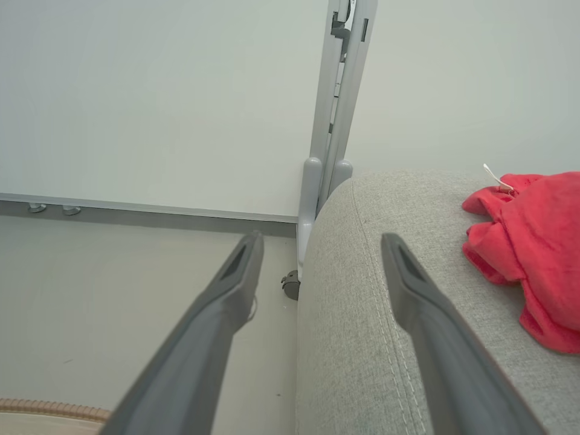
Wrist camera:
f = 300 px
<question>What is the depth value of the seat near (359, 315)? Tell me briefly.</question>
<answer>Roughly 22.0 cm.</answer>
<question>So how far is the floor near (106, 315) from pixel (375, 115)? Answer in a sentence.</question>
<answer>They're about 63.5 cm apart.</answer>
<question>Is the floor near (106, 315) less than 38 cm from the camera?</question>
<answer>no</answer>
